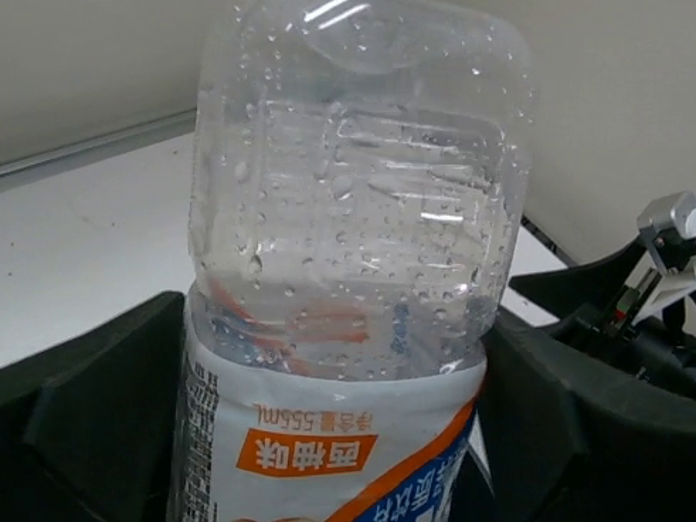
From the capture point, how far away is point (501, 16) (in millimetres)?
703

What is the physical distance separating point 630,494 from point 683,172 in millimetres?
671

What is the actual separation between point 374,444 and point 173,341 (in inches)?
2.35

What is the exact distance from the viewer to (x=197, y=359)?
0.341ft

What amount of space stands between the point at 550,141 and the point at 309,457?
2.319ft

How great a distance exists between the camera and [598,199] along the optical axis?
711mm

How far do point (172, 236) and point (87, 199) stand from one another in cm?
9.3

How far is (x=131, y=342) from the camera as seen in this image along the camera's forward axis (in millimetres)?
111

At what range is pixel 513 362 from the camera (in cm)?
10.5

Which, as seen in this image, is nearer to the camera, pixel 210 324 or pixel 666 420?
pixel 666 420

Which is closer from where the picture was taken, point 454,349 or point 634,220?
point 454,349

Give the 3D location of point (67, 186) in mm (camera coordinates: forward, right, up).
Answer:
(553, -283, 75)

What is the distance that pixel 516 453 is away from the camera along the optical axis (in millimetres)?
103

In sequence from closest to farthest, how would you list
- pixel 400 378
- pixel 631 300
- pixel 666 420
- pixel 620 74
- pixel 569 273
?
1. pixel 666 420
2. pixel 400 378
3. pixel 631 300
4. pixel 569 273
5. pixel 620 74

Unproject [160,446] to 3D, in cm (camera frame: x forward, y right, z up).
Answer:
(13.0, -4.4, -4.3)

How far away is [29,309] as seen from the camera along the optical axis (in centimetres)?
46.7

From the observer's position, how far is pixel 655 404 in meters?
0.07

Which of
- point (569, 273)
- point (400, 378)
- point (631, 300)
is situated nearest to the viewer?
point (400, 378)

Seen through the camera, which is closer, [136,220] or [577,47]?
[136,220]

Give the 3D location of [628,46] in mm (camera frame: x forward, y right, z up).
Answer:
(609, 312, 239)

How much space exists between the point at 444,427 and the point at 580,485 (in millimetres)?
38

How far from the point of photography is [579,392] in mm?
81
